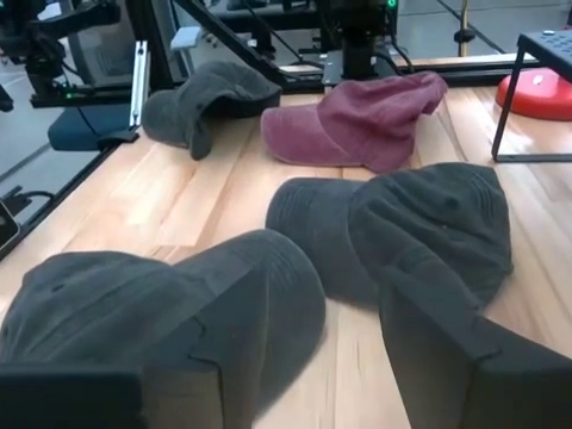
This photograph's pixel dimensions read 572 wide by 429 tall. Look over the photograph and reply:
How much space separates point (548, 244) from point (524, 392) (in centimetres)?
33.9

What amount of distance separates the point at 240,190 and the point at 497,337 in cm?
39.5

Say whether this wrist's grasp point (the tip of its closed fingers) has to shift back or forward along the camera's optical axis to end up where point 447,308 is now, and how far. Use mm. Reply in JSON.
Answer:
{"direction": "back", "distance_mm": 29}

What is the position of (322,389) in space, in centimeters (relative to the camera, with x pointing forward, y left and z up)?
(24.6, -2.3, -11.2)

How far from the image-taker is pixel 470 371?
63mm

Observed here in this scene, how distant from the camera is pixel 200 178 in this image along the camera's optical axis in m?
0.480

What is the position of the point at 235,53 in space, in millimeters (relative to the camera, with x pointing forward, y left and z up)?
(664, 87, 277)

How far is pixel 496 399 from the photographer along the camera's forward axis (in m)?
0.057

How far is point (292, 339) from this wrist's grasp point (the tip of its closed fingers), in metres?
0.164

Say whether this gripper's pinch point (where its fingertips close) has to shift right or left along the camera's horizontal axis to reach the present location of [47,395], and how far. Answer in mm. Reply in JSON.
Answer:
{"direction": "left", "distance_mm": 33}

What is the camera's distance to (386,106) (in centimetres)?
43.6

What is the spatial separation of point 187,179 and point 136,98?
0.269m

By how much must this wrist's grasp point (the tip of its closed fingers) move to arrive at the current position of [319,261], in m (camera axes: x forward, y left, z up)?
(0.203, -0.016, -0.019)

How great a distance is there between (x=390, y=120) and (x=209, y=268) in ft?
0.875

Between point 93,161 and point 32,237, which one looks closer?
point 32,237

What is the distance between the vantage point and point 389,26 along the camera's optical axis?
0.639 metres

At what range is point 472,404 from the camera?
63 mm

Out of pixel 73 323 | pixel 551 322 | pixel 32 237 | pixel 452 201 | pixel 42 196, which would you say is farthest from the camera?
pixel 42 196

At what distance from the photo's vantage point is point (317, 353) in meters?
0.267

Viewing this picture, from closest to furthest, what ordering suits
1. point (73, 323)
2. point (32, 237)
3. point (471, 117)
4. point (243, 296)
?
point (243, 296)
point (73, 323)
point (32, 237)
point (471, 117)

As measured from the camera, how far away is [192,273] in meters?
0.281

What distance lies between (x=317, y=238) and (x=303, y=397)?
123 mm

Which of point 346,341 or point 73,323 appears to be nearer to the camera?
point 73,323

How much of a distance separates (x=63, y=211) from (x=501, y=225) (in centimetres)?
45.5

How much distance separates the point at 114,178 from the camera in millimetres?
502

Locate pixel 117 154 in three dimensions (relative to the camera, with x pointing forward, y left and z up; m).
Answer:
(0.563, 0.245, 0.087)
